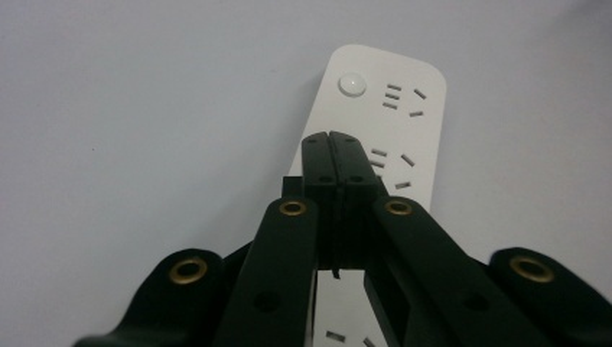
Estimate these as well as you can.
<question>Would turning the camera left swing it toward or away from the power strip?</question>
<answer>away from</answer>
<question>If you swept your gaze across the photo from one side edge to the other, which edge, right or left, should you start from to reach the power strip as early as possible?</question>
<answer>right</answer>
